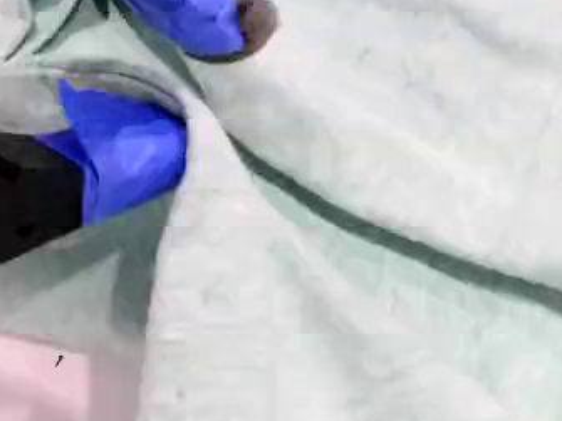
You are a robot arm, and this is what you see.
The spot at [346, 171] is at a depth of 15.3 centimeters.
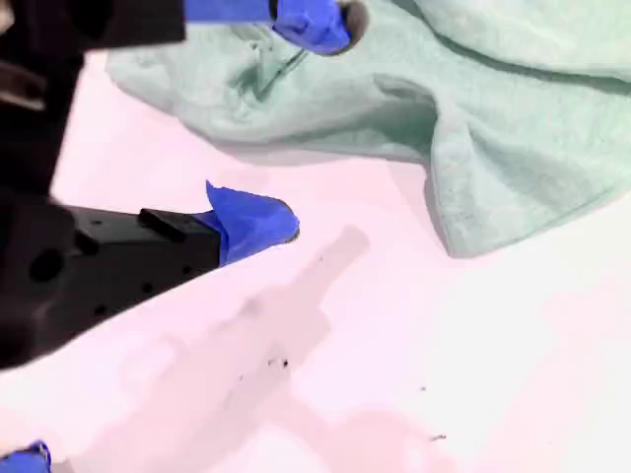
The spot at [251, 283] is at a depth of 20.9 centimeters.
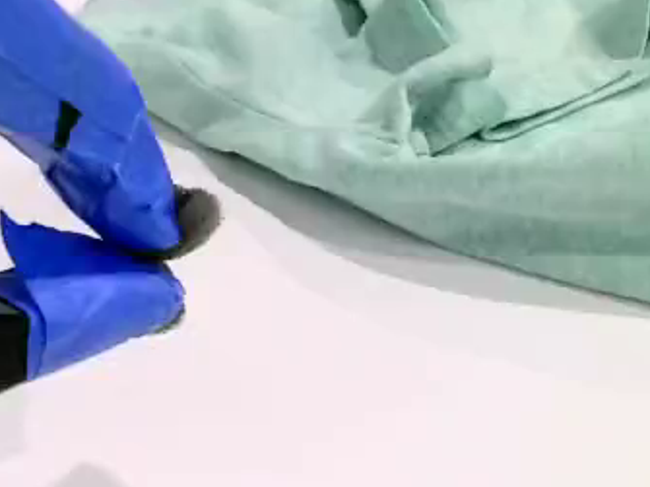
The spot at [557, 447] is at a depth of 15.8 centimeters.
